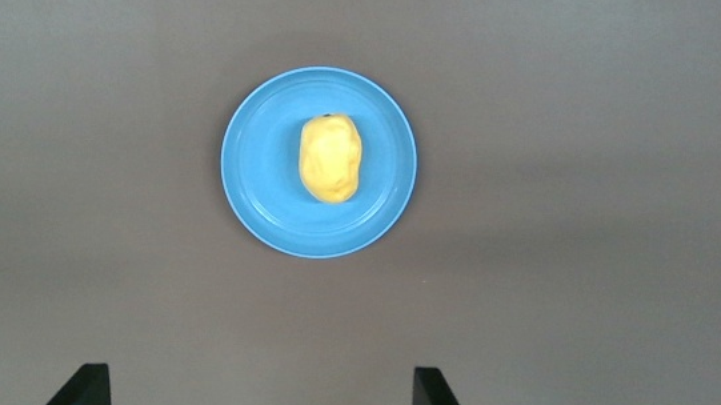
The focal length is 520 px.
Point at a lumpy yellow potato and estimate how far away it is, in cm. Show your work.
Position in the image: (329, 160)
Opposite edges: (330, 115), (330, 203)
Span in the image = 203 - 115 = 88 px
Physical span ≈ 8.7 cm
Distance = focal length × physical span / span in the image = 520 × 8.7 / 88 = 51.4 cm
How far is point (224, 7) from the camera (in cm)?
50.5
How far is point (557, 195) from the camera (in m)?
0.54
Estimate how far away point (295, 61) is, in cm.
51.7
